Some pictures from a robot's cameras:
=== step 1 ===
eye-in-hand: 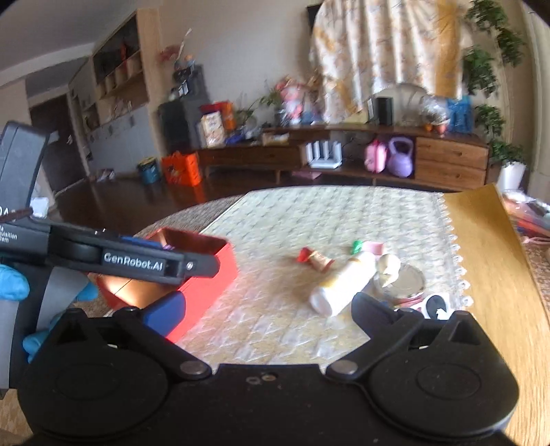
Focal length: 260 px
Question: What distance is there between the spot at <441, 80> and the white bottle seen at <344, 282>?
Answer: 68.9 inches

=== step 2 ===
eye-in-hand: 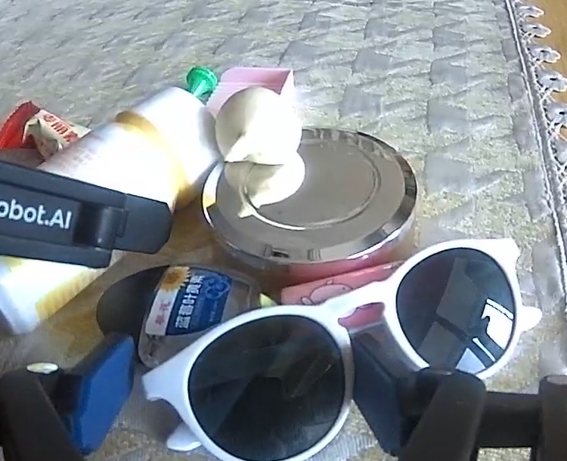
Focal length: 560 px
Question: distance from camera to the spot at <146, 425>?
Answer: 6.2 inches

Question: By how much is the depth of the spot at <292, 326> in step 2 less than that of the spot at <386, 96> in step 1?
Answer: 55.0 inches

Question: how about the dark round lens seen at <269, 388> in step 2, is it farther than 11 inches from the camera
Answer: no

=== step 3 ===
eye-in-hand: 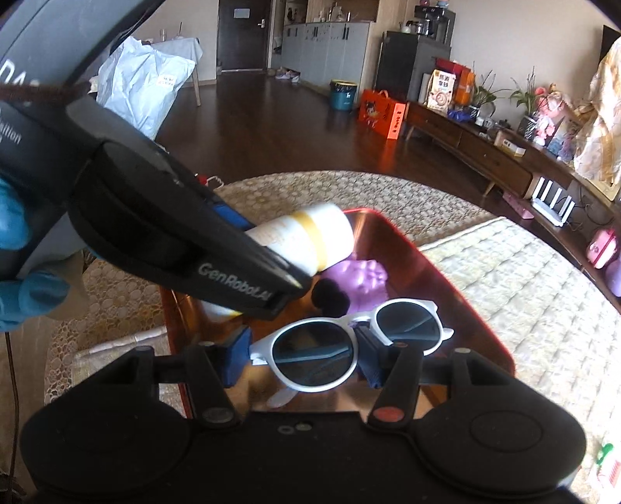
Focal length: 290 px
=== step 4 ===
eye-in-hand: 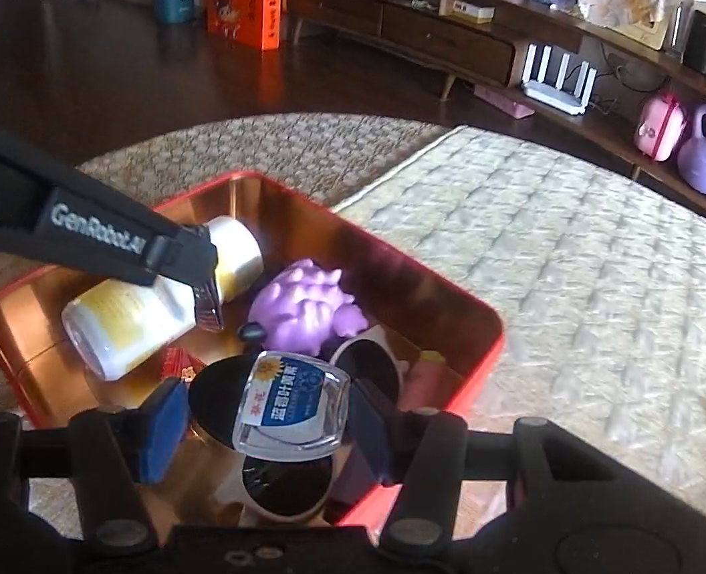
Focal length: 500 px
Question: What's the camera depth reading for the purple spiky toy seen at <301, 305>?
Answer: 9.0 inches

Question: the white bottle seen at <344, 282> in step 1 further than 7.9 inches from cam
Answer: yes

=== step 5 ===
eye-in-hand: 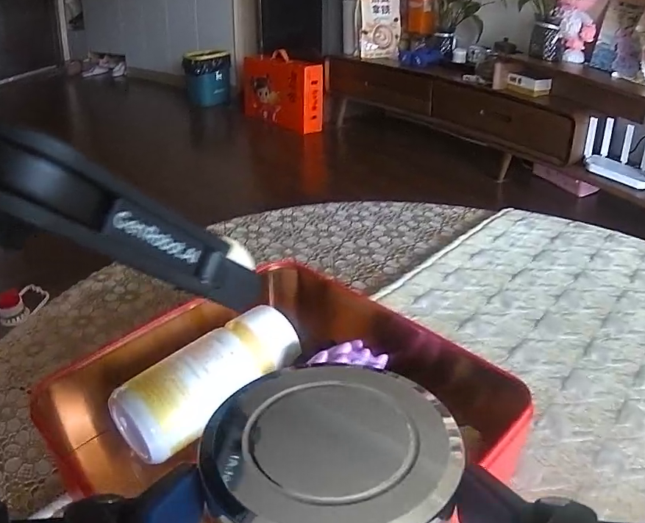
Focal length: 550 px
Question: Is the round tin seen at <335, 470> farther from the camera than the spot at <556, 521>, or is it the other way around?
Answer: the round tin seen at <335, 470>

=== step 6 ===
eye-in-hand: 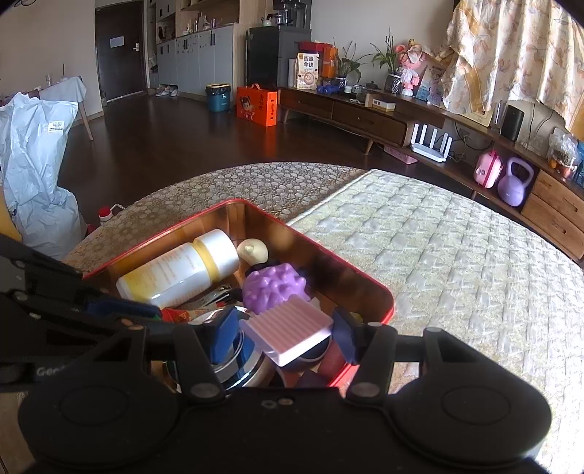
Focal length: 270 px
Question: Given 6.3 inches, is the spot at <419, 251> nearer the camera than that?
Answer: no

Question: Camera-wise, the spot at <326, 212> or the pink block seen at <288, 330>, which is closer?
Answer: the pink block seen at <288, 330>

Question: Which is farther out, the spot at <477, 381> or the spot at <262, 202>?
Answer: the spot at <262, 202>

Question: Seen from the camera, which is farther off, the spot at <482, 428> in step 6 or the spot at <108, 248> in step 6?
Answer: the spot at <108, 248> in step 6

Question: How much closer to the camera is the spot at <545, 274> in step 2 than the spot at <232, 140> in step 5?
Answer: 84.4 inches

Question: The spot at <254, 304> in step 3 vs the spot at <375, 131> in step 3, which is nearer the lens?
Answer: the spot at <254, 304> in step 3

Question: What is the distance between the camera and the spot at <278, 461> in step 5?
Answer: 4.5 inches

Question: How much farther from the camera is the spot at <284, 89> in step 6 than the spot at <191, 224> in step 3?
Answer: 74.0 inches

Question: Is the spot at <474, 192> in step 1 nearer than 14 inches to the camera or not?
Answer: no

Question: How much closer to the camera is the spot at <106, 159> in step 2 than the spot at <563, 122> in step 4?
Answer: 54.2 inches

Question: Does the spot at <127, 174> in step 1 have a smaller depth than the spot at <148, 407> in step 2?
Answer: no

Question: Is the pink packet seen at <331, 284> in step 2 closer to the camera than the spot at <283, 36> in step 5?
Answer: yes

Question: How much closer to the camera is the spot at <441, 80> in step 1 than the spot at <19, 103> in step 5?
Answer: 93.7 inches

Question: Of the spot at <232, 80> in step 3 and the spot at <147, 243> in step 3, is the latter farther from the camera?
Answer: no

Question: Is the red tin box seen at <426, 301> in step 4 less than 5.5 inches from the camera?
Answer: no

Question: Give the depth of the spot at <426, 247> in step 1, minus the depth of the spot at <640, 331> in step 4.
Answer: 3.1 inches

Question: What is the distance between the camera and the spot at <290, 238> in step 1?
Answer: 19.3 inches

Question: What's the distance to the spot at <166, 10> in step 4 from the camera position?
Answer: 92.9 inches

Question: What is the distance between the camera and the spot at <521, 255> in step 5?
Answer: 18.8 inches

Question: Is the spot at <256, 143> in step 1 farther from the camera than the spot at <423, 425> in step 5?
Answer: yes

